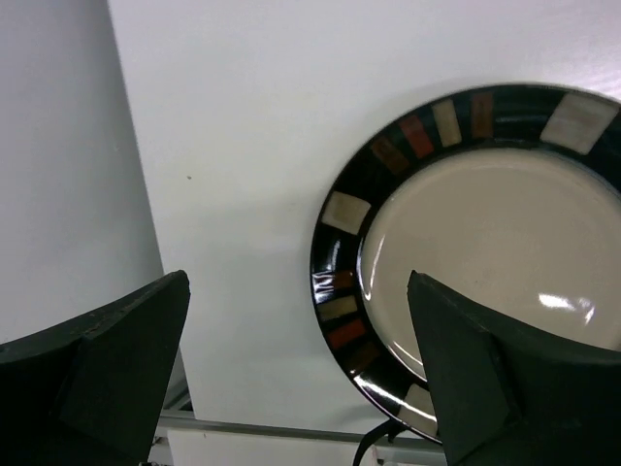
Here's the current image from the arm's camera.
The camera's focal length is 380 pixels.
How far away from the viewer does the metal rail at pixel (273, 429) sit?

0.317 m.

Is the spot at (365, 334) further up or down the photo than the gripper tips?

Down.

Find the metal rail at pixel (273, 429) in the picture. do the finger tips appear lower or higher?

Higher.

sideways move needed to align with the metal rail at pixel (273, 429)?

0.028 m to the left.

